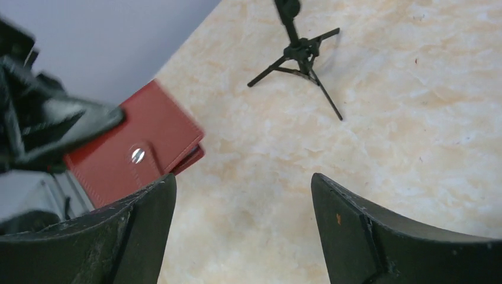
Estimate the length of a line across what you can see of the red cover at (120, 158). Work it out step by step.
True size ≈ 10.3 cm
Endpoints: (82, 186), (184, 113)
Size in the image = √((184 - 82)² + (186 - 113)²) = 125 px
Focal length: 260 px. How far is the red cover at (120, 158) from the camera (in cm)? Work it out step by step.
Depth = focal length × true size / size in the image = 260 × 10.3 / 125 = 21.4 cm
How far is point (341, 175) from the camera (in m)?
0.337
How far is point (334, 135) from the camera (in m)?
0.367
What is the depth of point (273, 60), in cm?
49.0
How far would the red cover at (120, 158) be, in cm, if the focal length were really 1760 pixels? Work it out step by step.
Depth = focal length × true size / size in the image = 1760 × 10.3 / 125 = 145.0 cm
